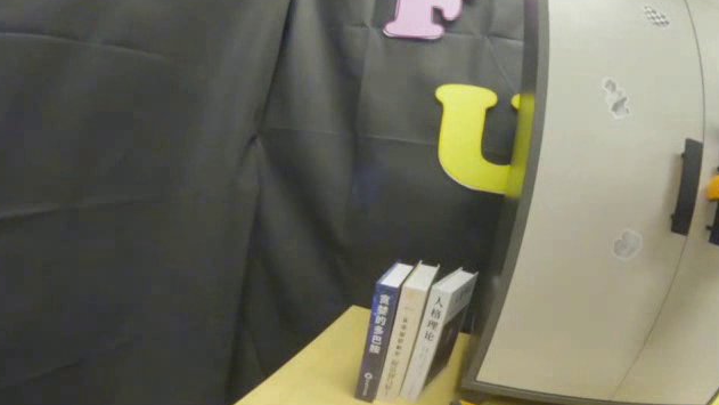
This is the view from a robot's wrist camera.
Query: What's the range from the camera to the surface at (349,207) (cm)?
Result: 106.3cm
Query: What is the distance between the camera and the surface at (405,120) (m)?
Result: 1.016m
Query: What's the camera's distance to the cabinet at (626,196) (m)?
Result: 0.416m
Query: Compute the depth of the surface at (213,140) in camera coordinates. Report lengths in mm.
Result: 860mm
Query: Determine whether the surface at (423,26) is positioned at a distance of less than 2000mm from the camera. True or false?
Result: True
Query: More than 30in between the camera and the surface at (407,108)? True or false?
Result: True
